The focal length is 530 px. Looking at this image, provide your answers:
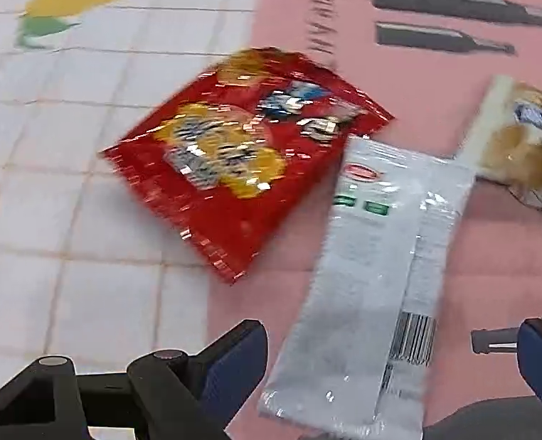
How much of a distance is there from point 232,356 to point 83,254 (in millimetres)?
136

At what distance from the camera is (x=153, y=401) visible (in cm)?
8.6

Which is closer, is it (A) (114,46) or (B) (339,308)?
(B) (339,308)

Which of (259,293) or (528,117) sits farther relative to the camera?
(528,117)

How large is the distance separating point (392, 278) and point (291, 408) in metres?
0.067

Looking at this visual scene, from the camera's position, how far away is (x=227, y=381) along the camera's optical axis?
0.395 feet

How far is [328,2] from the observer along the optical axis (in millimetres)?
348

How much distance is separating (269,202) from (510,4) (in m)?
0.275

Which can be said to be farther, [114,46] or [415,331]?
[114,46]

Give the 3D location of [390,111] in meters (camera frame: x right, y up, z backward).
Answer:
(0.066, 0.061, -0.288)

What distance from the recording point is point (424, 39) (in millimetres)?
328

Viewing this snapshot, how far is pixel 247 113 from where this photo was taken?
0.820ft

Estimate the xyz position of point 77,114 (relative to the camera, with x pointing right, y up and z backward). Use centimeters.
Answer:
(-11.2, 5.8, -28.5)

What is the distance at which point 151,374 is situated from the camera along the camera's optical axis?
3.81 inches

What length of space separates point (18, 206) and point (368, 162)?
0.176 metres

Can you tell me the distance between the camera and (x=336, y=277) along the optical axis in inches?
8.53

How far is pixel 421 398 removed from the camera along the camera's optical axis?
0.194m

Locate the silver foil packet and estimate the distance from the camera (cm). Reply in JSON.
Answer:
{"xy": [383, 290], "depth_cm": 21.2}
